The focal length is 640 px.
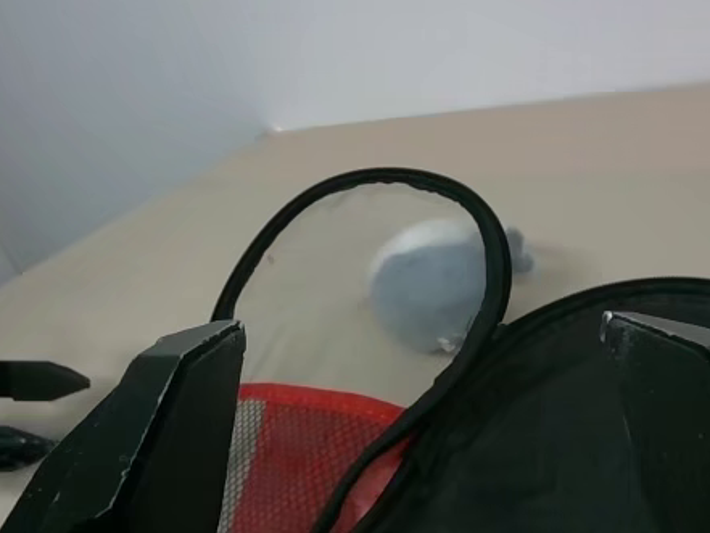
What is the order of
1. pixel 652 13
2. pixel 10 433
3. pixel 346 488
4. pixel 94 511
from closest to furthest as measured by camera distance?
pixel 94 511, pixel 346 488, pixel 10 433, pixel 652 13

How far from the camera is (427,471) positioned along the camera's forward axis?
26.4 cm

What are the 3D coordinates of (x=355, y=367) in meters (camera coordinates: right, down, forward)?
(0.000, 0.057, 0.357)

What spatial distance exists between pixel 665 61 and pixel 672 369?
1.783 feet

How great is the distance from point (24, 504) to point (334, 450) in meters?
0.223

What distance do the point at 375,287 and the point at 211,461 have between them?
244 mm

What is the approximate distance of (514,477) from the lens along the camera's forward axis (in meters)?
0.256

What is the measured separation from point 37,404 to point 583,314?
0.381 metres

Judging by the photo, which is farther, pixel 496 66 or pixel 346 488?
pixel 496 66

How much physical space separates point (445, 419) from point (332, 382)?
0.091 metres

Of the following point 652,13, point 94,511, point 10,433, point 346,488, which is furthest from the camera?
point 652,13

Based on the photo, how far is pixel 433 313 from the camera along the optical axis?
316 millimetres

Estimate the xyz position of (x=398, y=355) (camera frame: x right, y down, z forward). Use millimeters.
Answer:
(24, 49, 353)

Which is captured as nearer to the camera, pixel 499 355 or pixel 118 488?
pixel 118 488

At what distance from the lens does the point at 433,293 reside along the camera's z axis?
31.4cm

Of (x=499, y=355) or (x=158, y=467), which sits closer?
(x=158, y=467)

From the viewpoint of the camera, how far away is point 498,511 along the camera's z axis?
246 mm

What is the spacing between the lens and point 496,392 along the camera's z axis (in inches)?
11.38

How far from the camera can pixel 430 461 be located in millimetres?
267

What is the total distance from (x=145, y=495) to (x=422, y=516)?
0.209 meters

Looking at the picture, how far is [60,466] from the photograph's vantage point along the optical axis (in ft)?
0.207

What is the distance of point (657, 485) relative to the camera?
85 millimetres

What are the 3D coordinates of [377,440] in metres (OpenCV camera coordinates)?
(0.009, 0.073, 0.267)
